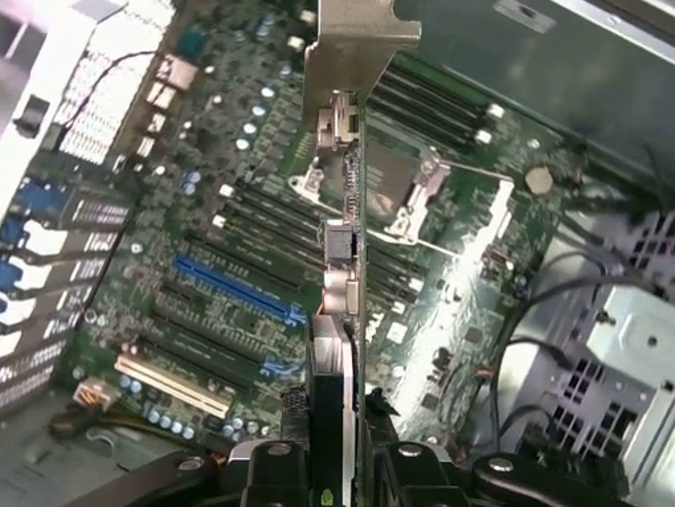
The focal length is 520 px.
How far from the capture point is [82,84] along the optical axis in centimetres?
24.8

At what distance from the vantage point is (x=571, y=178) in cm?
38.9

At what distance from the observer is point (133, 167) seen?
357 mm

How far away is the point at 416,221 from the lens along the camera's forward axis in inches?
14.69

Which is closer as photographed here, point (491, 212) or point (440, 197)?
point (491, 212)

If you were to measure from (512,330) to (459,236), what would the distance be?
0.259 feet

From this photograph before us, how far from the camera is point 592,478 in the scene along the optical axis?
0.32 metres

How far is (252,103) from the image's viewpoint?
373 mm

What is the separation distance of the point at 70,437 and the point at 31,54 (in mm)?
263

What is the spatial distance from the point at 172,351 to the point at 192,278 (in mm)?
55

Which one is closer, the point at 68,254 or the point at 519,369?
the point at 68,254

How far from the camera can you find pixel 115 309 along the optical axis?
14.57 inches

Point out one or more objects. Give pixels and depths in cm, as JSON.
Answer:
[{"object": "motherboard", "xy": [217, 232], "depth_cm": 37.2}, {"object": "processor socket", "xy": [404, 192], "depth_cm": 38.1}, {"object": "gpu", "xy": [342, 324], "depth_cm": 14.7}]

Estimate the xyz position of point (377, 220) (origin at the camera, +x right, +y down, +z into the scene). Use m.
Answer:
(0.029, -0.024, 0.381)

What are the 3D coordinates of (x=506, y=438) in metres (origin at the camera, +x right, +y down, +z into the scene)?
(0.124, 0.136, 0.389)

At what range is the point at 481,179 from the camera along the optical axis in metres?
0.39

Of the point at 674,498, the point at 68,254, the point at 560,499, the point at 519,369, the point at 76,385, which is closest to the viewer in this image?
the point at 560,499

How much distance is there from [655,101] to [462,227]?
0.466 ft
